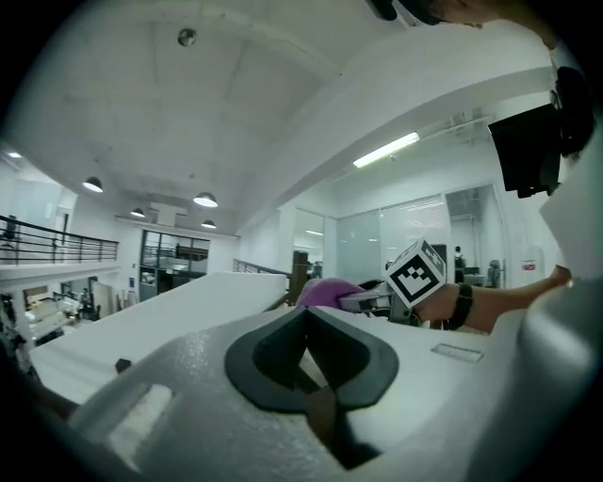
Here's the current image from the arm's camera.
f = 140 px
**Question:** From this vantage point, how far off is pixel (257, 153)? Round it. Reply in plain English.
**Answer:** Approximately 3.1 metres.

**Question:** please estimate depth for pixel (336, 258)
Round it. Reply in plain English.
**Answer:** The depth is 3.6 metres.

**Question:** Can you tell how far pixel (349, 195) is from the camera? Round it. Reply in plain English.
**Answer:** That's 3.4 metres.

**Question:** Which has the lower depth value, pixel (435, 259) or pixel (274, 232)? Reply in plain English.
**Answer:** Pixel (435, 259).

**Question:** checking depth order, pixel (280, 246) or pixel (365, 132) nearer the camera? Reply in plain English.
**Answer:** That's pixel (365, 132).

